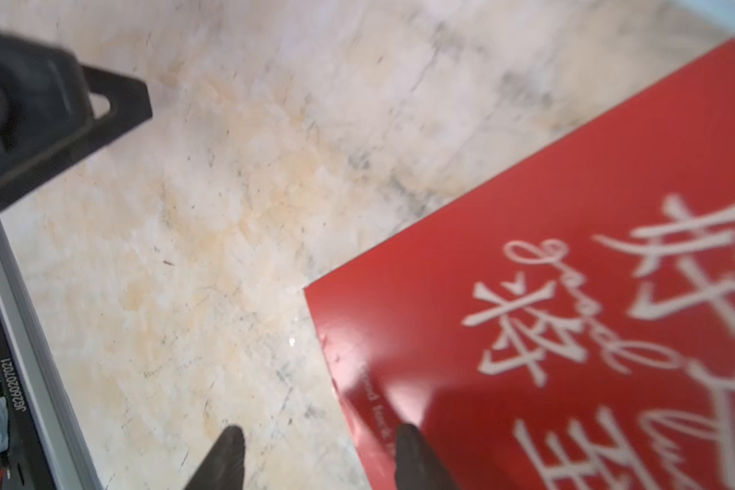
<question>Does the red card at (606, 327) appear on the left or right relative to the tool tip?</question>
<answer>That's right.</answer>
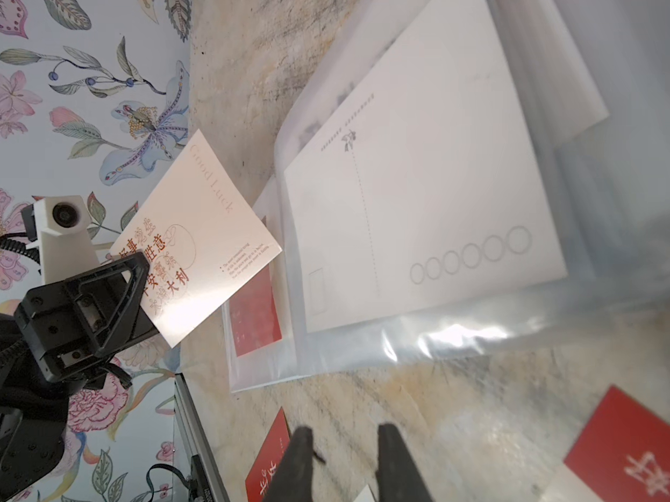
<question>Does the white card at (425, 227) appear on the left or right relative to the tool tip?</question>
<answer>That's right.</answer>
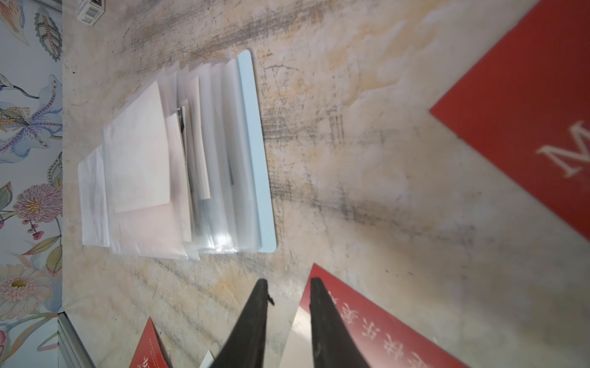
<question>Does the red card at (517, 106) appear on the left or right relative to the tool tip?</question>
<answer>That's right.</answer>
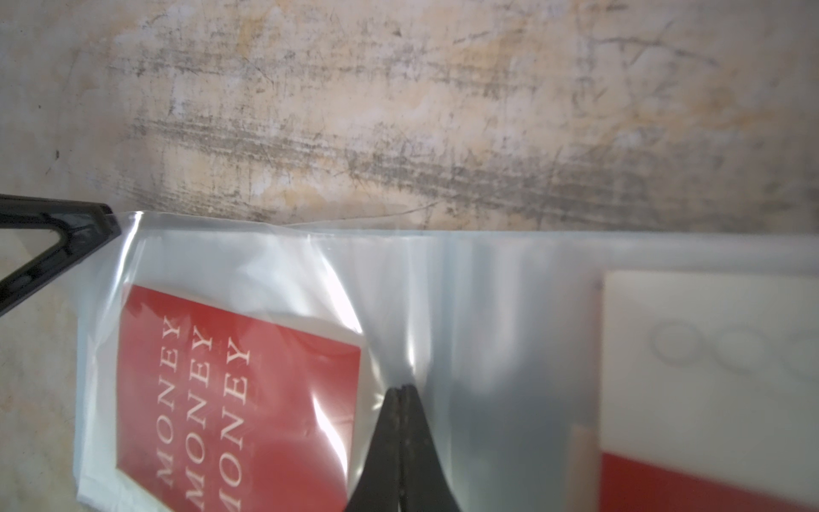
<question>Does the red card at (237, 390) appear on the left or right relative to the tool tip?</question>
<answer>That's left.</answer>
